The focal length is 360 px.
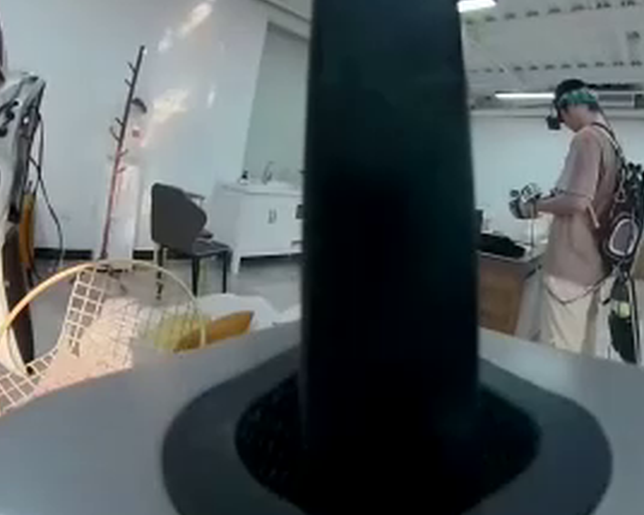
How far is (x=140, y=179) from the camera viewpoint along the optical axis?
300.8 cm

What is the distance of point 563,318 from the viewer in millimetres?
1453

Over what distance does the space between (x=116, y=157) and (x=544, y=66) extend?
17.320ft

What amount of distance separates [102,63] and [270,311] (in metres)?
2.53

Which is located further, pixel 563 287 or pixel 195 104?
pixel 195 104

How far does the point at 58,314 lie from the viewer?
2.14 meters

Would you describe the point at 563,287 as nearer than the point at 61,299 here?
Yes

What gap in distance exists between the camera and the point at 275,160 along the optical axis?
161.21 inches

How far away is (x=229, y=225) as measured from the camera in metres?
3.48

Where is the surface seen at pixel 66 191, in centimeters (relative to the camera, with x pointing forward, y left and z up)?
(281.5, 216.2, 42.2)

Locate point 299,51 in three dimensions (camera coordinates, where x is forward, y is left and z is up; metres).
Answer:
(3.904, 0.332, 2.414)

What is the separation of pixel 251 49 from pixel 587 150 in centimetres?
339.9

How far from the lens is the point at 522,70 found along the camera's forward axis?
13.931 feet

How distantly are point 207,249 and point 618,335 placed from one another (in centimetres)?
243.2

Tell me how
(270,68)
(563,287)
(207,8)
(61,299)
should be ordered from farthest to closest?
(270,68), (207,8), (61,299), (563,287)

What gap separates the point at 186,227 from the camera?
235.9cm

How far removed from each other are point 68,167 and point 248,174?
70.17 inches

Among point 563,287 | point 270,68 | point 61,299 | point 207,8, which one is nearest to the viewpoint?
point 563,287

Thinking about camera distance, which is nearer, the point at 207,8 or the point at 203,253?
the point at 203,253

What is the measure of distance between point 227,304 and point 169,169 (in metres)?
1.78

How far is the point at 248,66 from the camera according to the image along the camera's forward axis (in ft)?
11.39

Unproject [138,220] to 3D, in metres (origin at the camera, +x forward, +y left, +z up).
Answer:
(3.171, 1.632, 0.260)

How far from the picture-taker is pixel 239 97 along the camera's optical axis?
11.535ft
